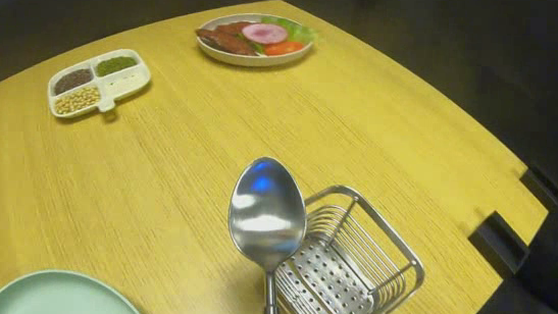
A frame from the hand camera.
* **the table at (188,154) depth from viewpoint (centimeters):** 39
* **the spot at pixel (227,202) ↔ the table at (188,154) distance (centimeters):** 9
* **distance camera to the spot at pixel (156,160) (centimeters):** 38
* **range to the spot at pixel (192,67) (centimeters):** 54
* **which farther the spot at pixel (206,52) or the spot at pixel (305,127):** spot at pixel (206,52)
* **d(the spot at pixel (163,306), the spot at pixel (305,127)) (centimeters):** 31
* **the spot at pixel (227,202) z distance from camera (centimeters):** 35
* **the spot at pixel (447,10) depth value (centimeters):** 70
